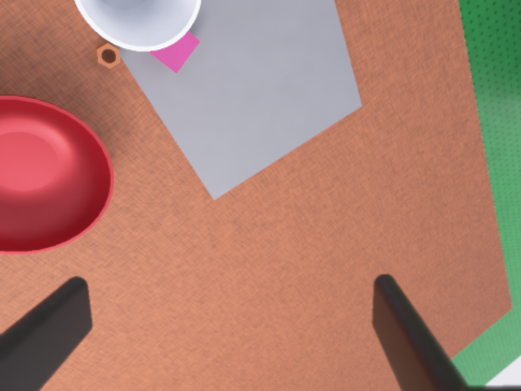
For a straight-on approach to the block at x=176, y=52, shift the end effector 8.0 cm left and 11.2 cm up.
Moving straight along its axis, the tool tip reaches the level of the point at x=164, y=202 after 35.9 cm.
Lining up the fingers on the nut at x=113, y=60 means moving them 13.7 cm left and 10.4 cm up.
For the fingers to line up with the bowl at x=48, y=176, the hand should shift 21.3 cm left.
Measured sideways from the fingers, the position of the point at x=164, y=202 is 11.8 cm left.
